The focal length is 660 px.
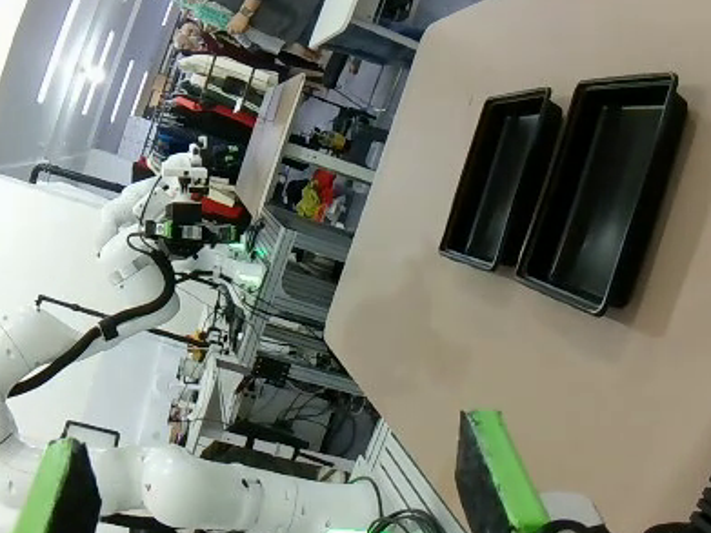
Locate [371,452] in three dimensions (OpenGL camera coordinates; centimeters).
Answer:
(3.2, -33.3, -115.5)

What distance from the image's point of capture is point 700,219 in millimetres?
417

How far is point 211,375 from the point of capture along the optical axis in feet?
8.700

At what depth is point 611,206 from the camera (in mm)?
515

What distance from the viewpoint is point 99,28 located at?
5456 millimetres

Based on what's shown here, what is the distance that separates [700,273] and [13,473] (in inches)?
34.58

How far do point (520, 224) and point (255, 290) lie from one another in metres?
2.067

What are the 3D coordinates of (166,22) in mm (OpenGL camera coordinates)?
(-2158, 2833, -7065)

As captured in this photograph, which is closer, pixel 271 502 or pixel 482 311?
pixel 482 311

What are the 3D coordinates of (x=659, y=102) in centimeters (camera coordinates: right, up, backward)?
(24.6, 13.1, -48.4)

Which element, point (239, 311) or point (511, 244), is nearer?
point (511, 244)

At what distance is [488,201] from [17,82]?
13.772 ft

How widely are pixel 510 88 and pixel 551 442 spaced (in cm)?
43.3

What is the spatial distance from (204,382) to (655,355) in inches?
93.74

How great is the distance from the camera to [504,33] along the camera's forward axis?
81.0cm

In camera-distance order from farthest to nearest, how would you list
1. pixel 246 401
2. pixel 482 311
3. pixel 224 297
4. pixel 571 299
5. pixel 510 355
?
pixel 246 401, pixel 224 297, pixel 482 311, pixel 510 355, pixel 571 299

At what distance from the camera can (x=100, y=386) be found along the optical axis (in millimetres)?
2603

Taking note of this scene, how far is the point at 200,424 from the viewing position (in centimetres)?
254.4

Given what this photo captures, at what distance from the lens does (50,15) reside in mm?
4079

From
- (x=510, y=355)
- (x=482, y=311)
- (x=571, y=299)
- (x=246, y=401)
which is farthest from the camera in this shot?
(x=246, y=401)

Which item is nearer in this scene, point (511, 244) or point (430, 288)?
point (511, 244)

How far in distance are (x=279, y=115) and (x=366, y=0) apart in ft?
3.046

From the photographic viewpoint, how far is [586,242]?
0.538 meters
